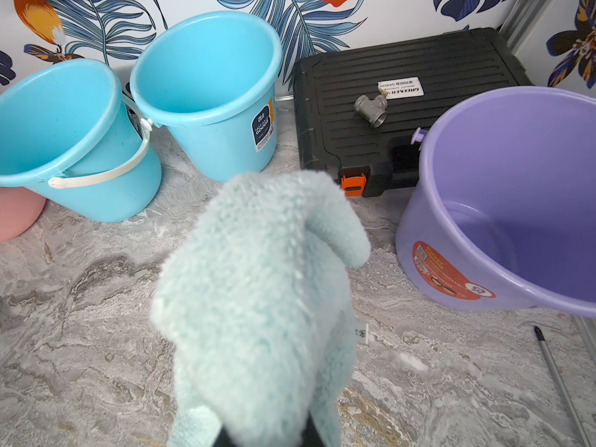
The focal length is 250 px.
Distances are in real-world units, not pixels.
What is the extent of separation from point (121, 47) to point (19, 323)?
514 millimetres

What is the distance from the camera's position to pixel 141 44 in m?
0.456

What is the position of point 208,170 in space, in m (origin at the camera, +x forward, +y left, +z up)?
(0.417, 0.157, 0.086)

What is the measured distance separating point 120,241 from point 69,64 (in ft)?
0.919

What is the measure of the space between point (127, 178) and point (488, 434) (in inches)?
22.35

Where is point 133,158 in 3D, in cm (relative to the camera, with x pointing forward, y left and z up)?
(35.5, 25.3, 9.3)

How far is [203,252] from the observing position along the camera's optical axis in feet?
0.192

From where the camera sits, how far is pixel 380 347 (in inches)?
13.77

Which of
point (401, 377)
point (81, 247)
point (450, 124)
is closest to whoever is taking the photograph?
point (450, 124)

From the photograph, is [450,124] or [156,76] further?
[156,76]

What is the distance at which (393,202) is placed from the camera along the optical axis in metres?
0.438

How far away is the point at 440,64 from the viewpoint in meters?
0.456

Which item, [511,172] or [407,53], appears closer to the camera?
[511,172]

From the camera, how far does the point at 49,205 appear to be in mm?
477

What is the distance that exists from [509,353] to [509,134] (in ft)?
0.818

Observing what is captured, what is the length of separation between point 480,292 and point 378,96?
11.01 inches

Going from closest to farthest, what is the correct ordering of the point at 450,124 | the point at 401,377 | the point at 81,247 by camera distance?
1. the point at 450,124
2. the point at 401,377
3. the point at 81,247

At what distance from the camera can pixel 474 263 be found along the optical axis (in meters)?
0.226

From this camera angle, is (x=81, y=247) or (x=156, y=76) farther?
(x=81, y=247)

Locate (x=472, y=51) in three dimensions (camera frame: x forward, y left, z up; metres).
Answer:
(0.464, -0.297, 0.277)

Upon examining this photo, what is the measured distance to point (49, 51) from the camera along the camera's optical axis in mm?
451

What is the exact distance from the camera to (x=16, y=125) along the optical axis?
1.130ft

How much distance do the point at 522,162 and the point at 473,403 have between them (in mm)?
275
